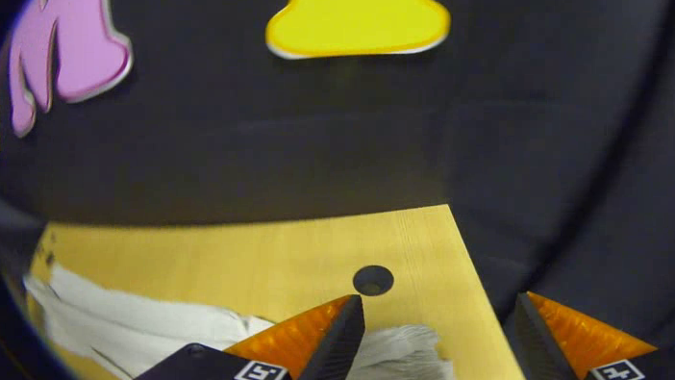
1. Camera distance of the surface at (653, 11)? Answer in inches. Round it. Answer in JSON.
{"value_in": 5}
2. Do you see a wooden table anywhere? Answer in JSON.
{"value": true}
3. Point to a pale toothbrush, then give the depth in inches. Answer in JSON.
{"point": null, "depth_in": null}
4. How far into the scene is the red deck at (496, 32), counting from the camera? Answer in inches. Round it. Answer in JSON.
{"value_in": null}
